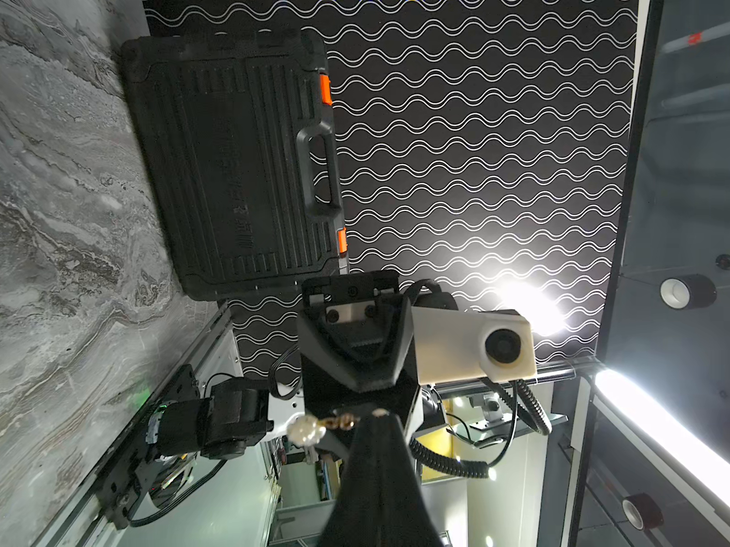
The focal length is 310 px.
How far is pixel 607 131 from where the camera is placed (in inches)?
24.26

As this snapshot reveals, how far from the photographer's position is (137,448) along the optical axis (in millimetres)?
397

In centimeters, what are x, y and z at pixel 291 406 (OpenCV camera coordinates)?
(-11.0, 18.7, 47.7)

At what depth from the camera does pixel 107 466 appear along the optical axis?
0.361m

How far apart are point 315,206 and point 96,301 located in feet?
0.958

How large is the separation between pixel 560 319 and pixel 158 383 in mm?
846

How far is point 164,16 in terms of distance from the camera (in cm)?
53.6

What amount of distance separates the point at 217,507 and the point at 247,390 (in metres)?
0.318

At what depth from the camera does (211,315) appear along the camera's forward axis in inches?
25.24

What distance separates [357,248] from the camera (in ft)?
2.240

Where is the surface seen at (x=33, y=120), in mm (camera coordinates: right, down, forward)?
(-321, -140, 308)

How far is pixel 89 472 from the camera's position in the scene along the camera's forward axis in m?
0.342

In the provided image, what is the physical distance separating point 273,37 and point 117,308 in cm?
39.2

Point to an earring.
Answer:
(315, 426)

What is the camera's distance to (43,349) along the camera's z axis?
0.996ft

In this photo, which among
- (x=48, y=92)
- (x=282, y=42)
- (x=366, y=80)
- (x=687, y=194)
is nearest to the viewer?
(x=48, y=92)

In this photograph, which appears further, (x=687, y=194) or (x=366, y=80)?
(x=687, y=194)
